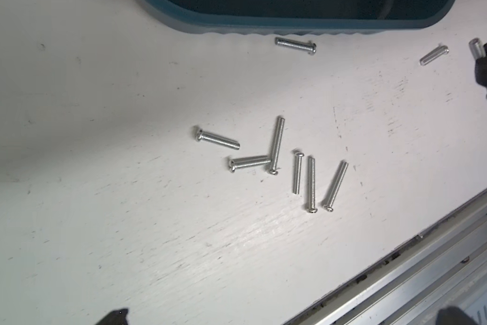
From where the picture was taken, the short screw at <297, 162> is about 26.3 centimetres away.
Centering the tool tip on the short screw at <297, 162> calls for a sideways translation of 0.8 centimetres to the right.
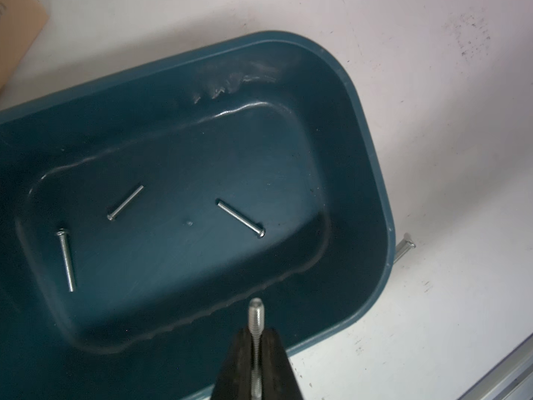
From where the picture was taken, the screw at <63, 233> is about 17.9 centimetres away.
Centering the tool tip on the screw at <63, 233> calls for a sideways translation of 14.0 centimetres to the left.
